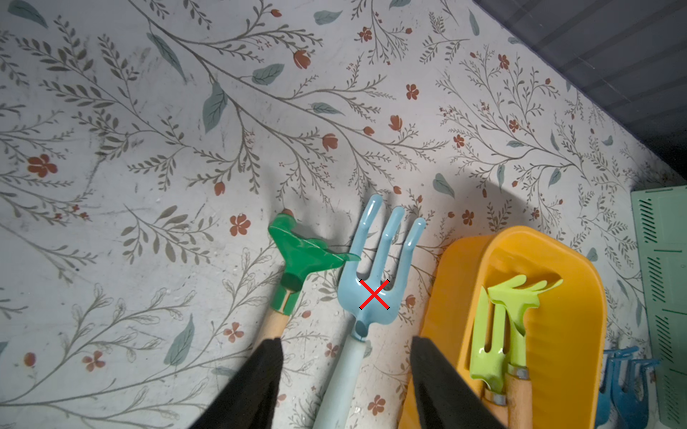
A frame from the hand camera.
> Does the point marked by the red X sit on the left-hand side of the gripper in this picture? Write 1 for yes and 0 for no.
0
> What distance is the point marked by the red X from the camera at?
Estimated at 221 mm.
